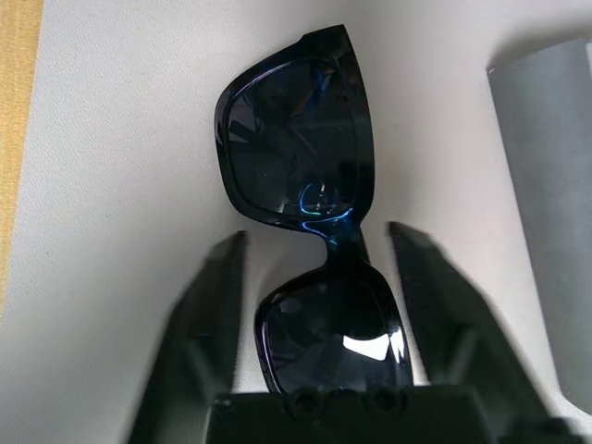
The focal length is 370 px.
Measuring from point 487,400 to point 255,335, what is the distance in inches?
3.34

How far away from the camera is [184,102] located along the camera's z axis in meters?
0.134

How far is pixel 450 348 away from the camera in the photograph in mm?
83

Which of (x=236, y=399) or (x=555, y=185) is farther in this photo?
(x=555, y=185)

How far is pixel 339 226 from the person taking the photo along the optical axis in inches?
5.02

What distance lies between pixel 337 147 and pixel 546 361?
0.468 feet

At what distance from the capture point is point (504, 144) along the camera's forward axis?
0.527 feet

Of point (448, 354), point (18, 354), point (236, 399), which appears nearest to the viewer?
point (236, 399)

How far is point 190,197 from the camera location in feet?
0.444

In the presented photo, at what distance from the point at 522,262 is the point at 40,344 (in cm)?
19.9

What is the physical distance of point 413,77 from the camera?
152 mm

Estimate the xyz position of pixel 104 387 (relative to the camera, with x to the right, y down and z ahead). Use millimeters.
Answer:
(-69, 60, 131)

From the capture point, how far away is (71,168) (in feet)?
0.416

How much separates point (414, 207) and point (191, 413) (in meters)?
0.117

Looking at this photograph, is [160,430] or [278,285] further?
[278,285]

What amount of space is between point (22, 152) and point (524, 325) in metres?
0.217

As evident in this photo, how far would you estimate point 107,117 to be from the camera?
12.9 centimetres

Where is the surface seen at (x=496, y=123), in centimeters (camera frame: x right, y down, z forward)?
(9.1, -4.4, 16.1)

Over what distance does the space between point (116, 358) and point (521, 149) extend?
0.596 ft

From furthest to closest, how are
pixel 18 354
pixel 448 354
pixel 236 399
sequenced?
pixel 18 354 > pixel 448 354 > pixel 236 399

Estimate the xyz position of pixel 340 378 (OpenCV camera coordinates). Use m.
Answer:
(0.017, 0.057, 0.132)

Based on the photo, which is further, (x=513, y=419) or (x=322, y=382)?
(x=322, y=382)

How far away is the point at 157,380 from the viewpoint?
0.235 feet
